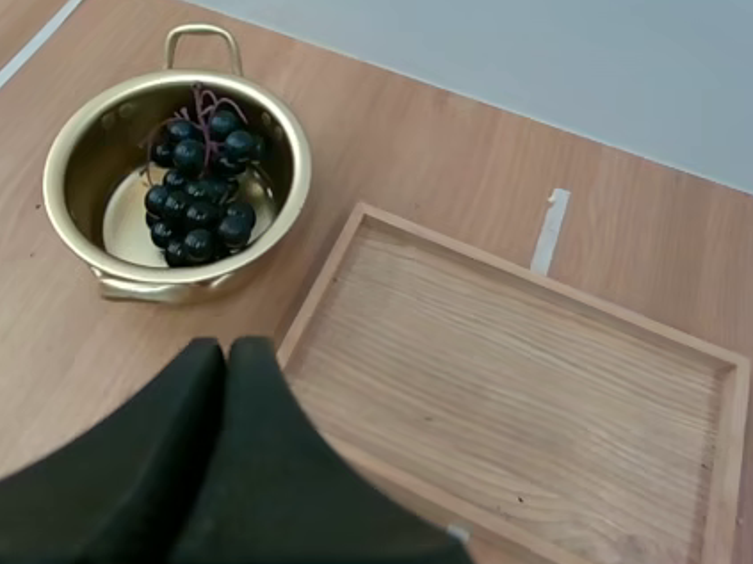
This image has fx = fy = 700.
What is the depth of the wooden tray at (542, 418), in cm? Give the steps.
Actual size ~ 25.9 cm
Edge pixels: (293, 324), (736, 502)
Size in the image = sqrt((736 - 293)**2 + (502 - 324)**2) = 477 px
Distance from the camera = focal length * actual size / size in the image = 700 * 25.9 / 477 = 38.0 cm
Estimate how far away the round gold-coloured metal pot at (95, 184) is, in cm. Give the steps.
Actual size ~ 16.1 cm
Edge pixels: (78, 255), (278, 100)
Size in the image = sqrt((278 - 78)**2 + (255 - 100)**2) = 253 px
Distance from the camera = focal length * actual size / size in the image = 700 * 16.1 / 253 = 44.5 cm
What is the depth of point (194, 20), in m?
0.611
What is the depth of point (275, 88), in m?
0.566
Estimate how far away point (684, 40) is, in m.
0.442
